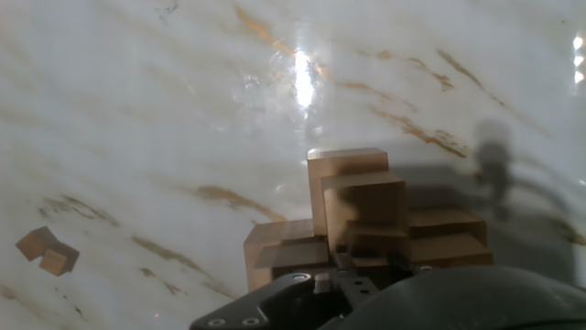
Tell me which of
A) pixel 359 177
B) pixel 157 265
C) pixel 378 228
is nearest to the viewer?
pixel 378 228

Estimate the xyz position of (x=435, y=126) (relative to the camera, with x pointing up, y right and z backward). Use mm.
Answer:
(34, 116, -352)

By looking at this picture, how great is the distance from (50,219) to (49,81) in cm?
12.3

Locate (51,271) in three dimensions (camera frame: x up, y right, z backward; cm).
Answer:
(-9.1, -21.4, -35.9)

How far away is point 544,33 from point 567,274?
206 millimetres

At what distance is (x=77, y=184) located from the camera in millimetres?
370

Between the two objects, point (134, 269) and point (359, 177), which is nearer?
point (359, 177)

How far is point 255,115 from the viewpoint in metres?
0.36

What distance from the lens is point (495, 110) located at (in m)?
0.35

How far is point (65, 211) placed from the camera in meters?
0.37

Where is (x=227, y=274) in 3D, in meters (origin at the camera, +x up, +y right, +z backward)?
(-0.097, -0.064, -0.374)

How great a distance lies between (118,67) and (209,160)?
111 mm

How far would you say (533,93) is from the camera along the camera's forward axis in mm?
346

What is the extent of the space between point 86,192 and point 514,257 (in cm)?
38.0

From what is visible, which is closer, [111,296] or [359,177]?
[359,177]

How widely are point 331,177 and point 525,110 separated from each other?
184 mm

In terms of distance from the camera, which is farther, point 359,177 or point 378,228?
point 359,177

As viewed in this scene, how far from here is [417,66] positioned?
13.68 inches

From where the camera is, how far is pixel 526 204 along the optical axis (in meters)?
0.35

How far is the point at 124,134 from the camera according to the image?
0.36 metres

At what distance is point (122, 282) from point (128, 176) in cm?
9.8

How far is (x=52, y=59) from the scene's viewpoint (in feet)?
1.18

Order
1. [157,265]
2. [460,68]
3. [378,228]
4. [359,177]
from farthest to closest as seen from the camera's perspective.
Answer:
[157,265] > [460,68] > [359,177] > [378,228]
